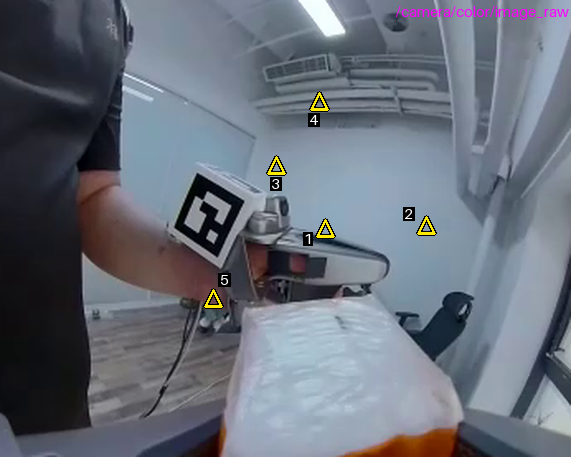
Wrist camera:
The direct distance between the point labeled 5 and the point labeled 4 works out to 3.18 m.
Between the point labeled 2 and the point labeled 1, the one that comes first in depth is the point labeled 2.
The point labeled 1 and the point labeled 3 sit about 1.21 m from each other.
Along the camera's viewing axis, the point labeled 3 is 3.57 m out.
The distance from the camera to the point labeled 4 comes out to 2.97 m.
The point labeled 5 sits 0.26 m from the camera.
